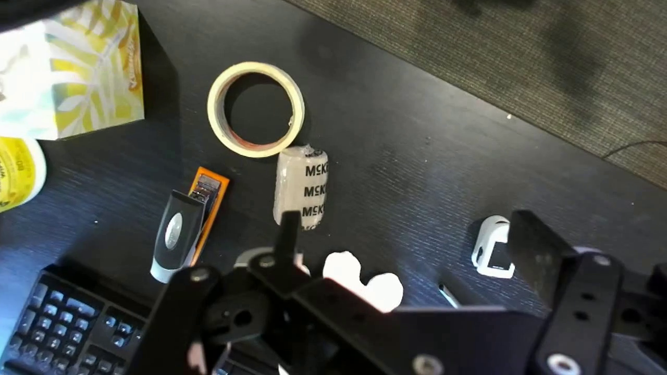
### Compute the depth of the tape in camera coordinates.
37.9 centimeters

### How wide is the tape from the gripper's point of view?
9.4 centimeters

